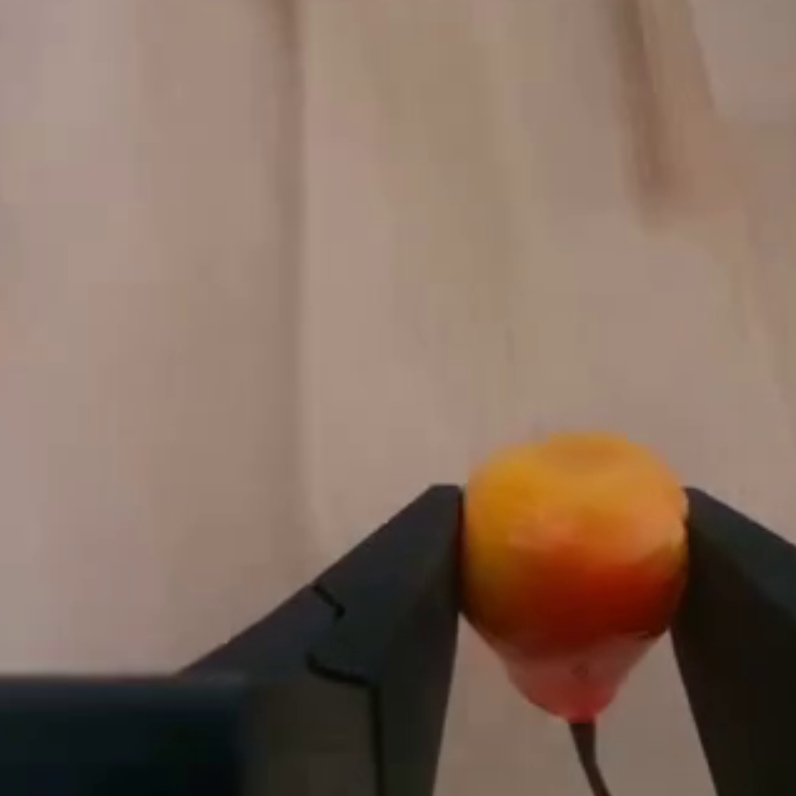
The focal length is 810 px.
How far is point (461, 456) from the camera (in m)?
0.148
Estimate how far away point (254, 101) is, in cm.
17.4
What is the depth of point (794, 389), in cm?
15.8
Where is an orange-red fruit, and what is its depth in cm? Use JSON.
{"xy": [576, 496], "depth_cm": 8.7}
